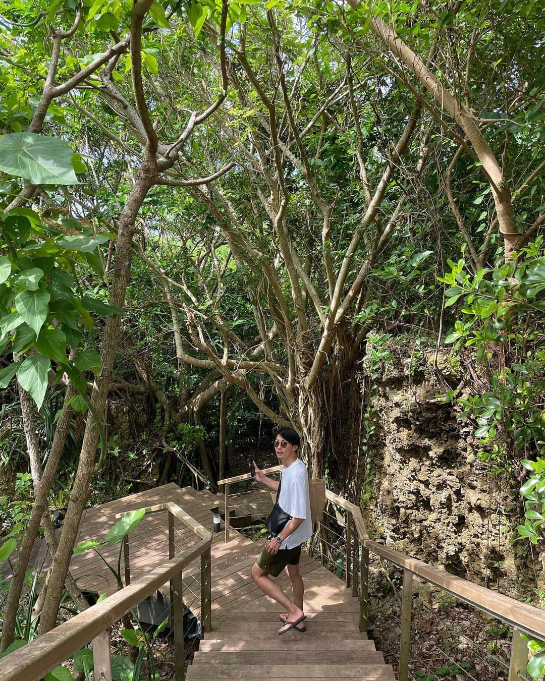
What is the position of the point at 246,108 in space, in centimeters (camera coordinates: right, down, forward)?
(-23, -200, 365)

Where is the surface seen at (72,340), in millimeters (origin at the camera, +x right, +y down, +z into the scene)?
(-576, 1, 1223)

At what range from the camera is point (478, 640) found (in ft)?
11.3

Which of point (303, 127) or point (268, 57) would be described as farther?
point (303, 127)

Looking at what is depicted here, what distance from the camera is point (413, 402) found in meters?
4.04

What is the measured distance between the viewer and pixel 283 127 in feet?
14.8

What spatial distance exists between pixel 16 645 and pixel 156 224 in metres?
4.76

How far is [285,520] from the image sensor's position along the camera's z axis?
2.78 m

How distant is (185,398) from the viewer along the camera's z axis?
25.1ft

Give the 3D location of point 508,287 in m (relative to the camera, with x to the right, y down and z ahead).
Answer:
(1.05, -0.23, 1.89)

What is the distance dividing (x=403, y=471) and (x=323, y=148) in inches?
133

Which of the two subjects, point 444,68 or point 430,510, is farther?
point 430,510

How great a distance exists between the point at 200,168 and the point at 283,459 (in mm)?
3388

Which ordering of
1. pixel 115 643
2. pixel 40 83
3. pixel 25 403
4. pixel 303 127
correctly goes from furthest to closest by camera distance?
1. pixel 303 127
2. pixel 115 643
3. pixel 40 83
4. pixel 25 403

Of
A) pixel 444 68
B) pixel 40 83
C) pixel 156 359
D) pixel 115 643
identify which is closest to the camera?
pixel 40 83

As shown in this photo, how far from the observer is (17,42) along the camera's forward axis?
4.17 m

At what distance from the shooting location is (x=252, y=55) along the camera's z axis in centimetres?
370

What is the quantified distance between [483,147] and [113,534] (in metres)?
3.01

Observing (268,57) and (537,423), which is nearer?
(537,423)

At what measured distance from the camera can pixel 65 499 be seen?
5.99 m

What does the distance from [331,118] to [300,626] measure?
4.05m

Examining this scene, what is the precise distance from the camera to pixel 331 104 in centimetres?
434

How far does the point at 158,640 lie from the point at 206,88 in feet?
17.5
